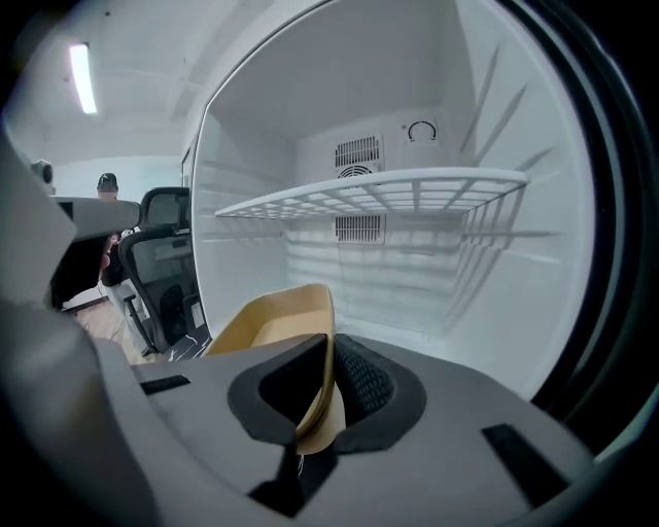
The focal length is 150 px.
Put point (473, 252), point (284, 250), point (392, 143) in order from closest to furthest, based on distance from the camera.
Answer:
point (473, 252) → point (392, 143) → point (284, 250)

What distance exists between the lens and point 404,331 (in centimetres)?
25.3

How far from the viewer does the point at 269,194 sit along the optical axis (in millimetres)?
306

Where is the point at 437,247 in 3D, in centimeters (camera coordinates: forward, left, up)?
(21.5, -16.7, 2.0)

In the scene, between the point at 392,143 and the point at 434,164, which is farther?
the point at 392,143

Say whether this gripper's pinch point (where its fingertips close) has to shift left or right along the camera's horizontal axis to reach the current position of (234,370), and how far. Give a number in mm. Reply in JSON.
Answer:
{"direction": "left", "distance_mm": 38}

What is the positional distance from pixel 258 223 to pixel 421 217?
0.30 metres

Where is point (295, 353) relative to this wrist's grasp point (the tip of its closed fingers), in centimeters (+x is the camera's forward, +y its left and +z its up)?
(-2.9, 1.3, 0.1)

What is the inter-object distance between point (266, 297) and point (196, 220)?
6.70 inches

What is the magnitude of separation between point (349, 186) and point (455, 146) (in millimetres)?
227

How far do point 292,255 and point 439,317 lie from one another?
33.1 centimetres

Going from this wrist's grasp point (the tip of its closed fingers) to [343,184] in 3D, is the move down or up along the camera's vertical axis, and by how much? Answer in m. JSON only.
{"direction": "up", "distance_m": 0.107}

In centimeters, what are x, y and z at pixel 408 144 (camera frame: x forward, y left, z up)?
(20.8, -13.0, 19.4)

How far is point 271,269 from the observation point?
0.34 meters

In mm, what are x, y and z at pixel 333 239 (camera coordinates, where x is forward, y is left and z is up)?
(312, -6, 43)

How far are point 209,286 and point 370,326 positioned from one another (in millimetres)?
302

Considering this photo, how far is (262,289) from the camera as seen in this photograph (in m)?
0.32

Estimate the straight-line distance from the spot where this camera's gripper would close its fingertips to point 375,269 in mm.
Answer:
196

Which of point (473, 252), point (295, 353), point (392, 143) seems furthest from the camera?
point (392, 143)

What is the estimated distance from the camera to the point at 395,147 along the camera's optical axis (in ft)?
0.72

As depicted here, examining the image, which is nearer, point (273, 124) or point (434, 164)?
point (434, 164)

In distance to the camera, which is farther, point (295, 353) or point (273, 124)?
point (273, 124)

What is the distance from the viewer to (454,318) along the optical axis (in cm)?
18.1

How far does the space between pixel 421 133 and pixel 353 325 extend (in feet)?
1.22

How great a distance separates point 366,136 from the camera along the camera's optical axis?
0.24 metres

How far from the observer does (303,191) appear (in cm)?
12.3

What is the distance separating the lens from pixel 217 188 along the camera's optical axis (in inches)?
8.54
